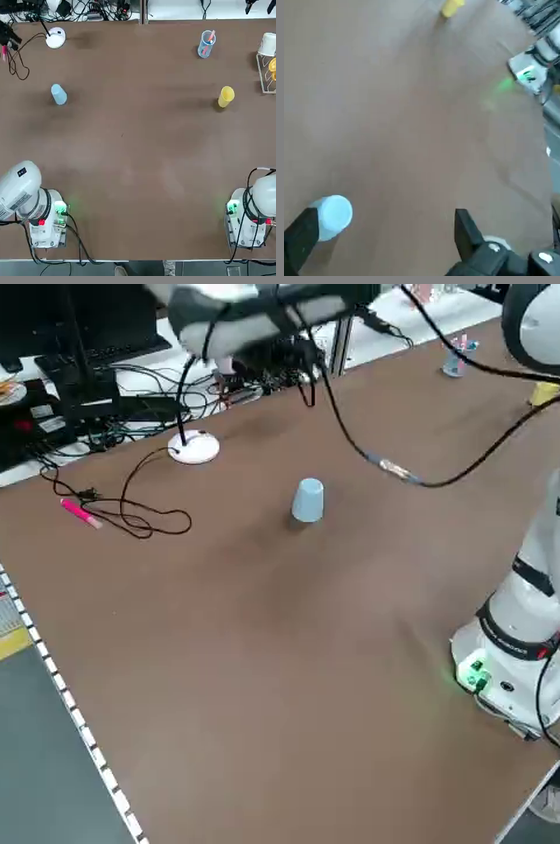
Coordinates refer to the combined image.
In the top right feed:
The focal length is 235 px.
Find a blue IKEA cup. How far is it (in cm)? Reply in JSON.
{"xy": [329, 216], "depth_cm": 37.2}
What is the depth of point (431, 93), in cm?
76.7
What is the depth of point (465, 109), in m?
0.824
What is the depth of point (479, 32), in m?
1.167
